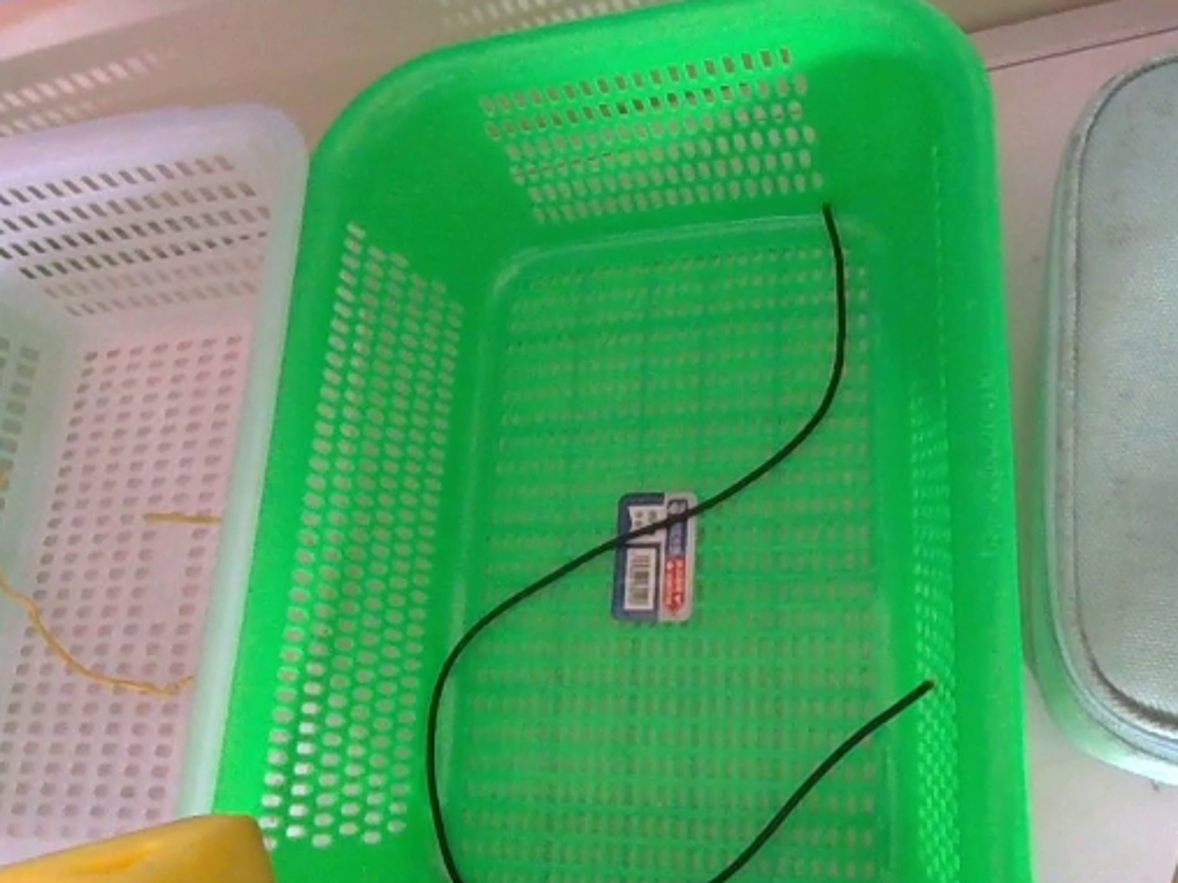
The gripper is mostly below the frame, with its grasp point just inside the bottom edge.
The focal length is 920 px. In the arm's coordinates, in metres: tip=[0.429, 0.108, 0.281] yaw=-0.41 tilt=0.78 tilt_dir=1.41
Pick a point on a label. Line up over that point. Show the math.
Label: at (658, 554)
Spot straight below the gripper: (886, 824)
Gap right in the image ≈ -0.089 m
Gap up in the image ≈ 0.106 m
Image right, in the arm's axes = (cos(yaw), sin(yaw)) = (cos(-0.41), sin(-0.41)) = (0.917, -0.399)
Image up, in the arm's axes = (-sin(yaw), cos(yaw)) = (0.399, 0.917)
Move = gap right * image right + gap up * image up = -0.089 * (0.917, -0.399) + 0.106 * (0.399, 0.917) = (-0.039, 0.133) m
Goal = tip + move = (0.429, 0.108) + (-0.039, 0.133) = (0.390, 0.241) m
Distance to move = sqrt((-0.039)^2 + 0.133^2) = 0.139 m
Lined up before moving (within 0.02 m)? 0.139 >= 0.02, so no
